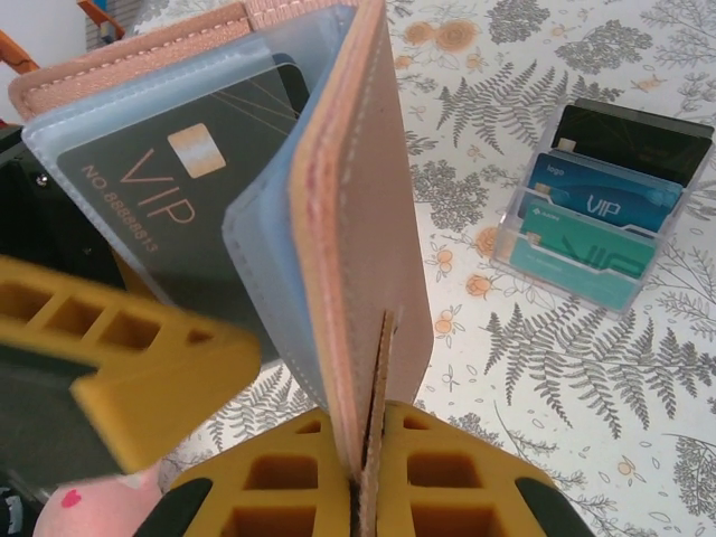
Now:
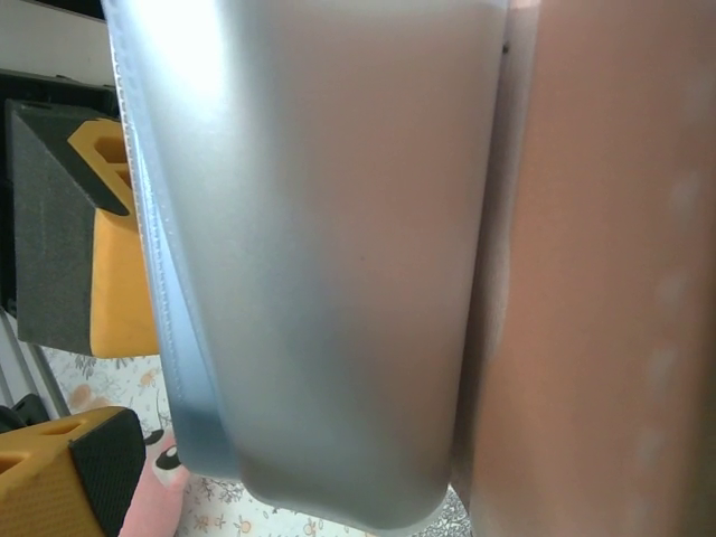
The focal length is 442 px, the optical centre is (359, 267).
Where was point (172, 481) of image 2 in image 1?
[143, 481]
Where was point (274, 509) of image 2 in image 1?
hidden
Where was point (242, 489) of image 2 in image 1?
hidden
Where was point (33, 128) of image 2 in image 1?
out of view
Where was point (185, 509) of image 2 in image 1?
hidden
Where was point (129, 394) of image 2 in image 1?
hidden
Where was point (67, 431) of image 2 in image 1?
on the gripper
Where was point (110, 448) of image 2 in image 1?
on the gripper
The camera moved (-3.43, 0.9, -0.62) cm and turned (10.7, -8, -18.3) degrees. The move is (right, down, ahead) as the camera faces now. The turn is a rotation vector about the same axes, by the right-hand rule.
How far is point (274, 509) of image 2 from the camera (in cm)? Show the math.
In image 1: hidden, so can't triangulate
Depth ~ 36.6 cm
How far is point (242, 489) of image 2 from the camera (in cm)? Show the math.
In image 1: hidden, so can't triangulate
Depth ~ 38.4 cm
